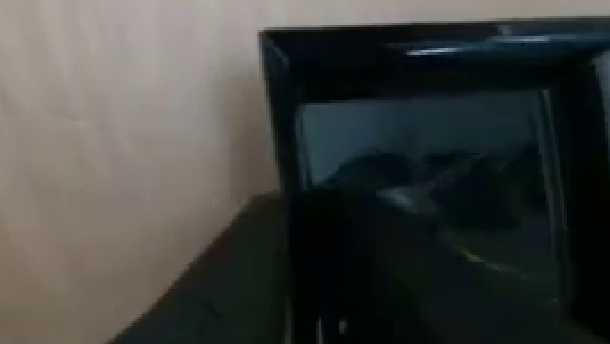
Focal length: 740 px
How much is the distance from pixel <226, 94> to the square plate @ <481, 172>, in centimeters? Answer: 4.0 centimeters
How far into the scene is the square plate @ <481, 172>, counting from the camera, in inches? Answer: 4.5 inches
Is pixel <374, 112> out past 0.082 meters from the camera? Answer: yes
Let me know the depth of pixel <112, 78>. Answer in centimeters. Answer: 10.6 centimeters
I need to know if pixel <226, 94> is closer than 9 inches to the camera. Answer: yes
